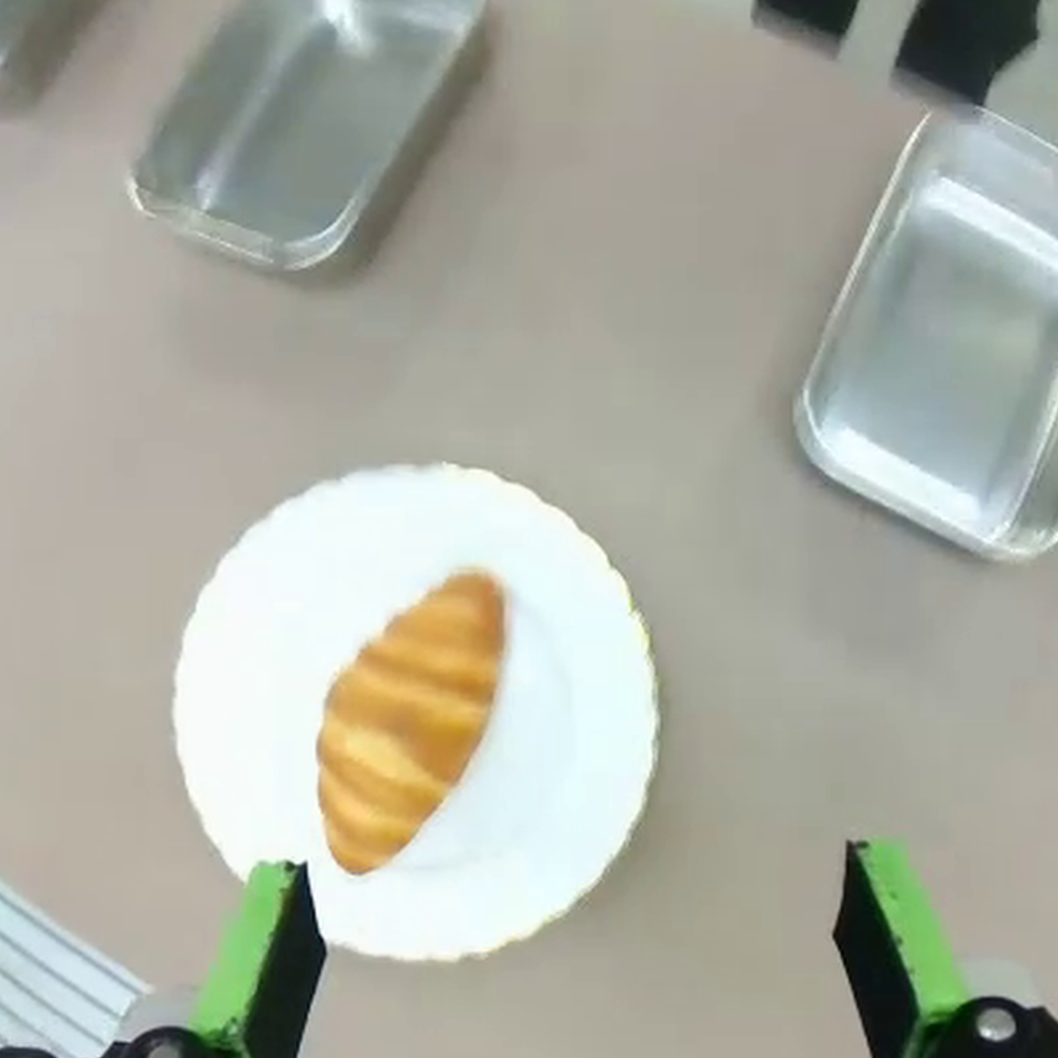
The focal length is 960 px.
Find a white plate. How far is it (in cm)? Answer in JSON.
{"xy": [542, 810], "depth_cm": 41.8}
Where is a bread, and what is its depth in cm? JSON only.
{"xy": [407, 711], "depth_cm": 39.0}
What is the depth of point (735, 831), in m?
0.416
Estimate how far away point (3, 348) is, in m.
0.461
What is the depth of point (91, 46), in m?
0.460
